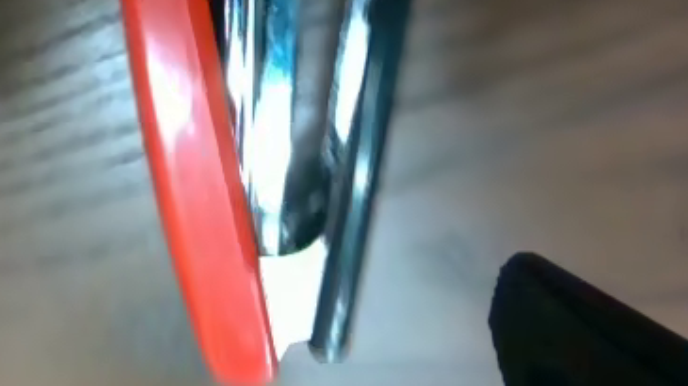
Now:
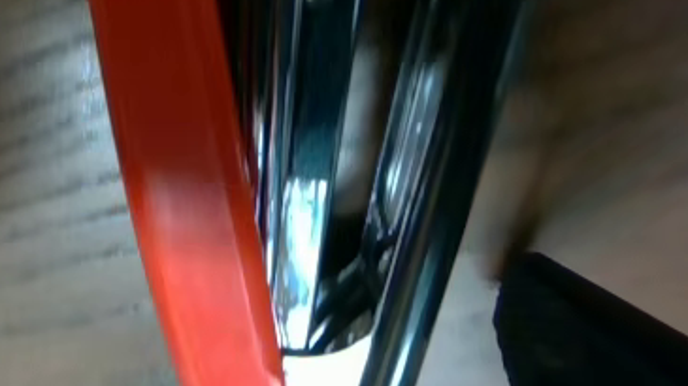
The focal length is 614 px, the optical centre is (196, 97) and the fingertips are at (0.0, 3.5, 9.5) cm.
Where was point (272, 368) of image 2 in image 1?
[251, 270]
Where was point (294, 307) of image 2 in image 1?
[267, 218]
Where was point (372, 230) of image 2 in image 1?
[326, 163]
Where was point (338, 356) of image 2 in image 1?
[301, 254]
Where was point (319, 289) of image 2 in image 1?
[286, 200]
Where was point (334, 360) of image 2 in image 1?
[298, 257]
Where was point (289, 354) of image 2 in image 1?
[263, 256]
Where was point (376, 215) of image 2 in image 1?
[328, 151]
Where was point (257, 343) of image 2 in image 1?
[240, 253]
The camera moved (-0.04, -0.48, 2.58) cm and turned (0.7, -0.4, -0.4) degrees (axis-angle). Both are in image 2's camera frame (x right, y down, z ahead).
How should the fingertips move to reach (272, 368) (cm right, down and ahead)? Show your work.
In image 1: (251, 270)
Lens distortion: small
With the camera's turn undone = (251, 270) rotated by (-0.7, 0.4, 0.4) degrees = (254, 279)
Disparity in y = 279 - 368 = -89 px
Pixels from centre = 279 - 97 = 182 px
Depth = (focal length * move down - pixels from centre * move ahead) / disparity = (614 * (-0.48) - 182 * 2.58) / (-89) = (-294.72 - 469.56) / (-89) = -764.28 / (-89) = 8.6 cm
Right of the camera = (x - centre x) * depth / focal length = (272 - 196) * 8.6 / 614 = 1.1 cm
Down from the camera = (y - centre y) * depth / focal length = (368 - 97) * 8.6 / 614 = 3.8 cm
From the fingertips = (right, down, depth) - fingertips = (1.1, 3.8, 8.6) - (0.0, 3.5, 9.5) = (1.1, 0.3, -0.9) cm
Between the fingers? yes
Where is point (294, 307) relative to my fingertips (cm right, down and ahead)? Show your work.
In image 1: (267, 218)
Lens distortion: small
With the camera's turn undone = (267, 218) rotated by (-0.7, 0.4, 0.4) degrees = (271, 226)
Disparity in y = 226 - 307 = -81 px
Pixels from centre = 226 - 97 = 129 px
Depth = (focal length * move down - pixels from centre * move ahead) / disparity = (614 * (-0.48) - 129 * 2.58) / (-81) = (-294.72 - 332.82) / (-81) = -627.54 / (-81) = 7.7 cm
Right of the camera = (x - centre x) * depth / focal length = (294 - 196) * 7.7 / 614 = 1.2 cm
Down from the camera = (y - centre y) * depth / focal length = (307 - 97) * 7.7 / 614 = 2.6 cm
From the fingertips = (right, down, depth) - fingertips = (1.2, 2.6, 7.7) - (0.0, 3.5, 9.5) = (1.2, -0.9, -1.8) cm
Between the fingers? maybe
